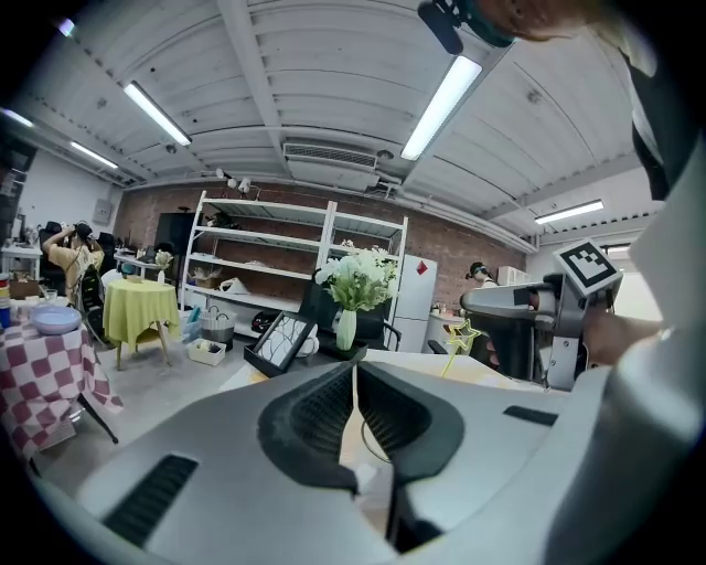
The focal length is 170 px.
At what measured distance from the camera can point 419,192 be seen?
2745 millimetres

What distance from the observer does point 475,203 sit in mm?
2579

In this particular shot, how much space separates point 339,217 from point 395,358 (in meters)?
1.93

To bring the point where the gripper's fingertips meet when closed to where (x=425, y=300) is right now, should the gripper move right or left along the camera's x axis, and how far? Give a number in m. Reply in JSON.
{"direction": "right", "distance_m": 0.986}

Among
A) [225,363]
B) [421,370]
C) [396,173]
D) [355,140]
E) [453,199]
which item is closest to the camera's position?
[421,370]

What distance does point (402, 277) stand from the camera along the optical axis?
212.3 cm

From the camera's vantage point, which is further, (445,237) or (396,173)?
(445,237)

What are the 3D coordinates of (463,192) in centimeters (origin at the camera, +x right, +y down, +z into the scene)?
(193.4, -155.2, 238.2)

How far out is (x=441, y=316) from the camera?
2470 mm

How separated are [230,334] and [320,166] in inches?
96.67

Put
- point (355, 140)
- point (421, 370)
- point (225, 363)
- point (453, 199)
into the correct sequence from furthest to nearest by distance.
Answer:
point (453, 199), point (355, 140), point (225, 363), point (421, 370)

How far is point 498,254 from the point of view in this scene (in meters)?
3.03

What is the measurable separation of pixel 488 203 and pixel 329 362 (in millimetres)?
3690

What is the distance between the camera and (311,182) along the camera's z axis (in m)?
2.46

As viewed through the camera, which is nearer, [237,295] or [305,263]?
[237,295]

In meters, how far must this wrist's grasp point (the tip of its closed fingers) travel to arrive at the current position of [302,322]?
0.33

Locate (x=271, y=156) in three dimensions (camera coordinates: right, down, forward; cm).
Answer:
(-133.8, -208.6, 222.1)

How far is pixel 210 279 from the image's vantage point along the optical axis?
1.86 meters

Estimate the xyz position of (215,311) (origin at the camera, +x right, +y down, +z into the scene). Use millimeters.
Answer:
(-1613, 356, 1626)

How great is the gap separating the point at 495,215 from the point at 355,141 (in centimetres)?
284.0

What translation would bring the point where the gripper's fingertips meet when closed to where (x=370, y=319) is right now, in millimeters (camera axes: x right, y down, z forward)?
(174, 342, 1594)

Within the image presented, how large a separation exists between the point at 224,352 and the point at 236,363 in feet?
0.59

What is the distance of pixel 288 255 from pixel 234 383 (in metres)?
2.49

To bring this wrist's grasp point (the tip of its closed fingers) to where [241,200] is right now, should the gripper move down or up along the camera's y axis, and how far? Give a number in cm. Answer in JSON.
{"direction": "up", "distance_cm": 114.9}

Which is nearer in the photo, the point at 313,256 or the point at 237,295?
the point at 237,295

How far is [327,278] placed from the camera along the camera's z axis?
486 mm

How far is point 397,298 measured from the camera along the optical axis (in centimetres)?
211.9
